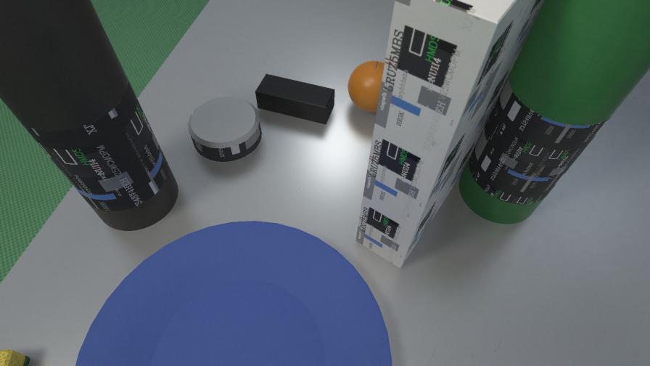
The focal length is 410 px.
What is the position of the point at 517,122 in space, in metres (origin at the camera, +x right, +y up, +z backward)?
(0.165, 0.052, -0.349)

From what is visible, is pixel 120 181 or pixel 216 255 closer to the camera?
pixel 120 181

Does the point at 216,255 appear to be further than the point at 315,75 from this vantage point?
No

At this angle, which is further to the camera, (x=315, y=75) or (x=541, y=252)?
(x=315, y=75)

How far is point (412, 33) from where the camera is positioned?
221 millimetres

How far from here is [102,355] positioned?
346 millimetres

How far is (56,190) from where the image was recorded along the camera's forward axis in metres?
1.33

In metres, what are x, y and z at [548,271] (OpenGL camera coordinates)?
(0.228, -0.091, -0.415)

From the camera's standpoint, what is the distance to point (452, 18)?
202 mm

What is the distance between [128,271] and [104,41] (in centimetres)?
22.3

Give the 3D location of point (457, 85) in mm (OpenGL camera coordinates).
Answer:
(74, 54, -227)

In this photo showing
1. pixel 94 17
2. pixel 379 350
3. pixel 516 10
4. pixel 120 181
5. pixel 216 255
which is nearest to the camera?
pixel 516 10

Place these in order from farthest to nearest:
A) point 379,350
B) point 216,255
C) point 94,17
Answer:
point 216,255 > point 379,350 > point 94,17

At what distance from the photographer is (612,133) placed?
0.53 m

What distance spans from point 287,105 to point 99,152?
24.4 centimetres

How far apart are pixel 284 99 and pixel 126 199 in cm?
22.4

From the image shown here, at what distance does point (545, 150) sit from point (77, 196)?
0.49 m

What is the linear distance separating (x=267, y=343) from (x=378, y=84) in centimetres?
32.0

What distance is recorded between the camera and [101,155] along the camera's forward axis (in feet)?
1.12

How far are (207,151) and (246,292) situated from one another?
0.574 ft

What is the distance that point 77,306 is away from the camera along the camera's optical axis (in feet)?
1.27

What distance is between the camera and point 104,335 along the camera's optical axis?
1.160 feet

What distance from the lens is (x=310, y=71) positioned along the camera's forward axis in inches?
23.41
